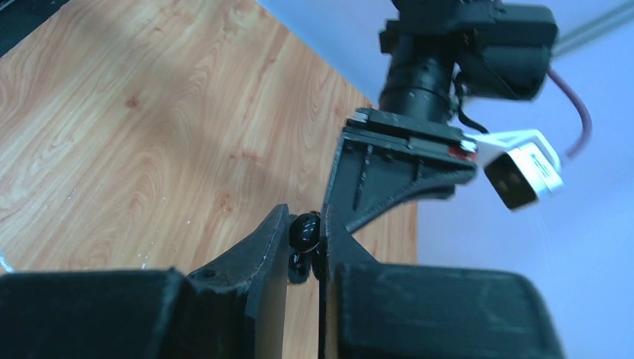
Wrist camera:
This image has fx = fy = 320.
[INFO] point (x=230, y=253)-point (x=629, y=167) closer to camera: Point (x=230, y=253)
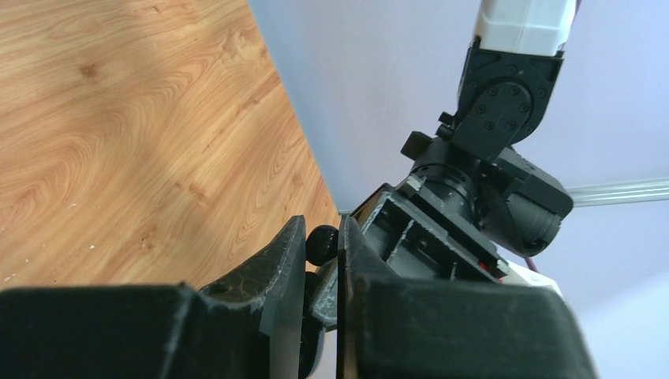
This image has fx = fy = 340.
[INFO] point (x=36, y=35)-point (x=397, y=246) closer to camera: Point (x=397, y=246)
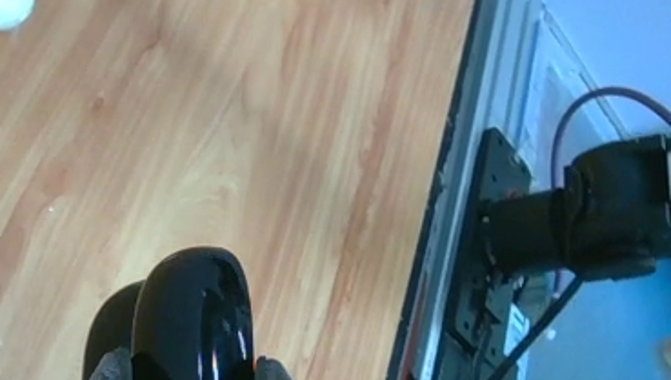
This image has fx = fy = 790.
[INFO] point (x=275, y=306)-point (x=404, y=250) closer to camera: Point (x=275, y=306)
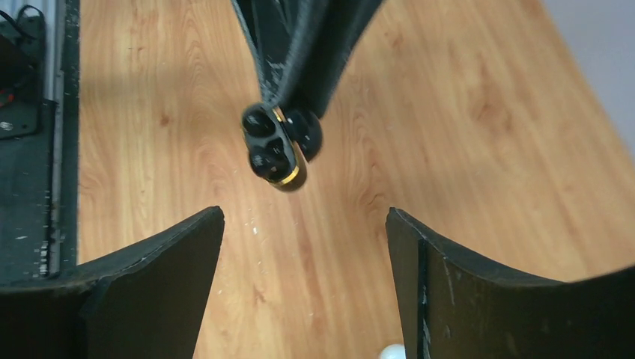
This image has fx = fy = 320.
[INFO] point (x=257, y=147)-point (x=315, y=232) closer to camera: Point (x=257, y=147)
